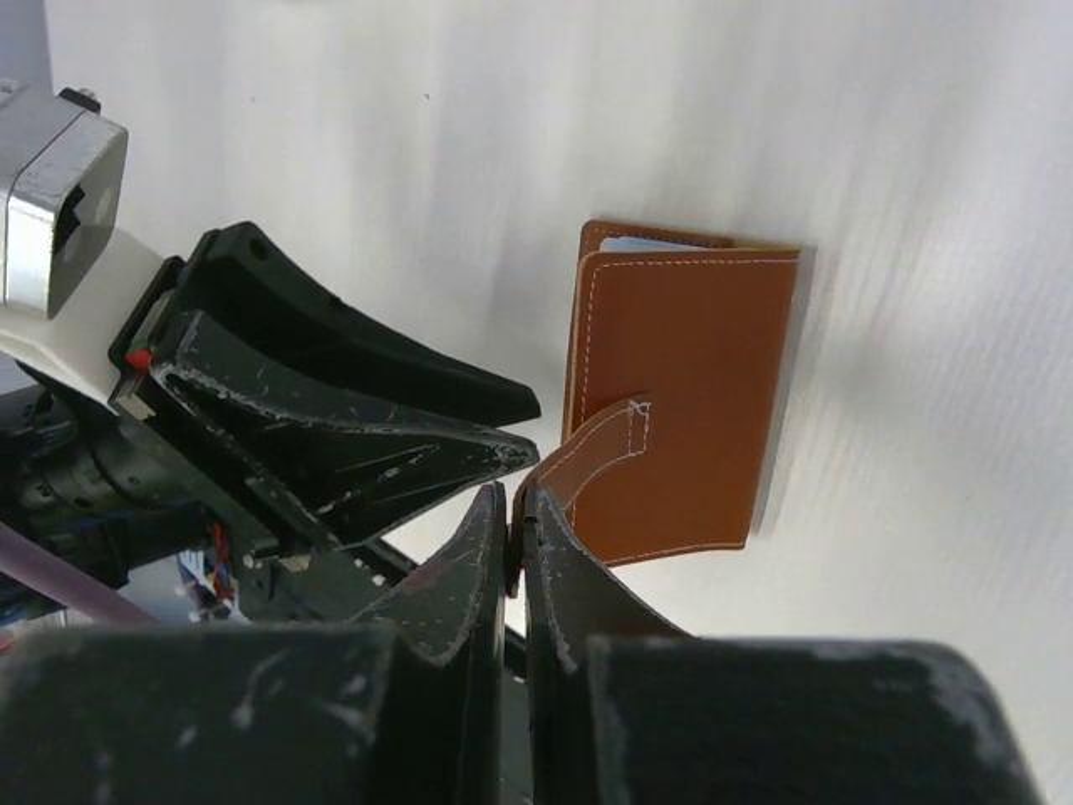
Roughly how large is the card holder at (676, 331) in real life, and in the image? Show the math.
Real span ≈ 11.5 cm
Edges: (624, 562), (691, 233)
Span in the image = √((691 - 624)² + (562 - 233)²) = 336 px
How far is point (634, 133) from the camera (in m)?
0.235
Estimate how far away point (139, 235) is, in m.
0.490
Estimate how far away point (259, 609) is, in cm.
47.1
